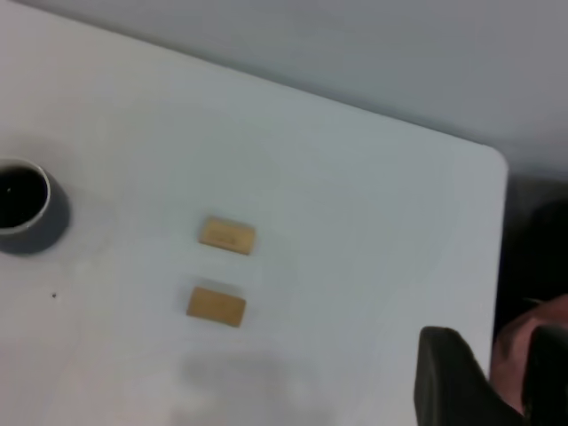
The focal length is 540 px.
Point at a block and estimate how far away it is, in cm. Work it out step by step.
Position in the image: (215, 304)
Edges: (190, 300), (243, 313)
Span in the image = √((243 - 190)² + (313 - 300)²) = 55 px
True span ≈ 6.0 cm
Depth = focal length × true span / span in the image = 540 × 6.0 / 55 = 58.9 cm
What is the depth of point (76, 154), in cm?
63.9
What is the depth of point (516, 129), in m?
0.717
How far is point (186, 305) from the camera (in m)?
0.615
